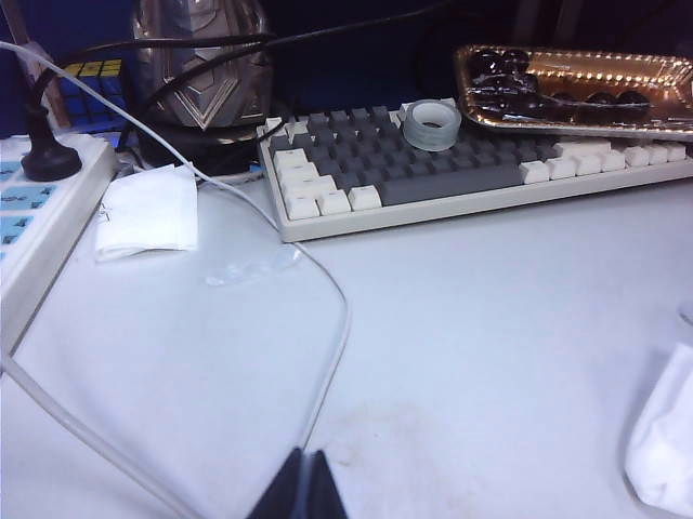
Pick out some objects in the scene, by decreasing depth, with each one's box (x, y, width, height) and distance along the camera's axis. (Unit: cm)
gold plastic tray: [455, 44, 238, 98]; 46.0 cm
black cable: [206, 118, 80, 58]; 41.2 cm
clear tape roll: [404, 99, 57, 52]; 39.4 cm
white folded tissue: [95, 165, 103, 96]; 36.9 cm
gray and white keyboard: [260, 105, 433, 137]; 36.3 cm
black power plug: [22, 105, 60, 77]; 34.8 cm
white power strip: [0, 135, 117, 217]; 31.4 cm
white folded tissue: [625, 344, 68, 174]; 22.4 cm

